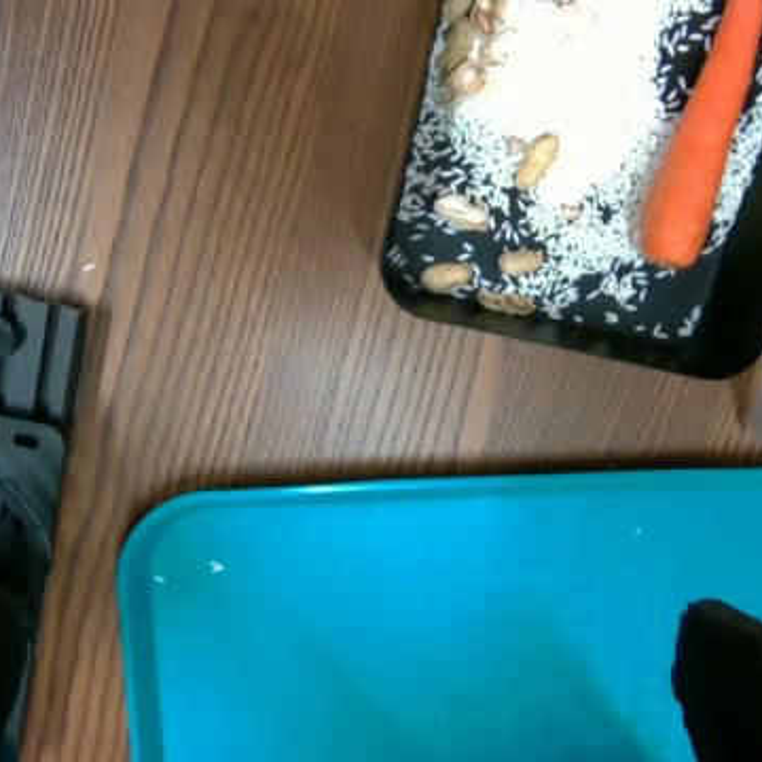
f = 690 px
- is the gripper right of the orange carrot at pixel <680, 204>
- nope
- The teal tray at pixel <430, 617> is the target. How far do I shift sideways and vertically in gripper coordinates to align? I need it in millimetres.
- The gripper should go 43 mm right and 209 mm down.
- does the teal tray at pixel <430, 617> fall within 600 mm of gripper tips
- yep
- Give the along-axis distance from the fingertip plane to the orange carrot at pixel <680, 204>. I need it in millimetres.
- Around 244 mm forward.
